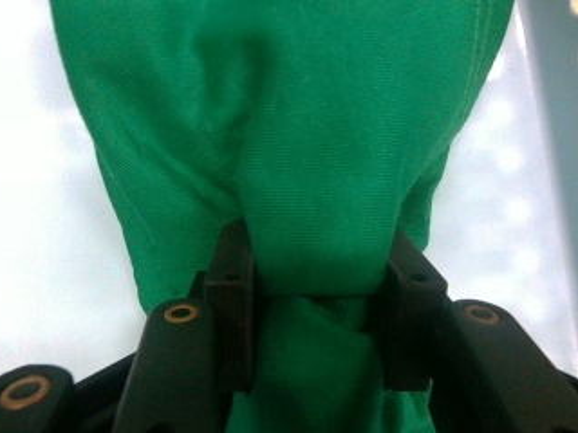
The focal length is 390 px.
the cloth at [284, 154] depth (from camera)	8 centimetres
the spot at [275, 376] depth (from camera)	8 centimetres
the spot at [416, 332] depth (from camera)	7 centimetres
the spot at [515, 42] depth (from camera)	13 centimetres
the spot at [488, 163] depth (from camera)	12 centimetres
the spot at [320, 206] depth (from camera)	8 centimetres
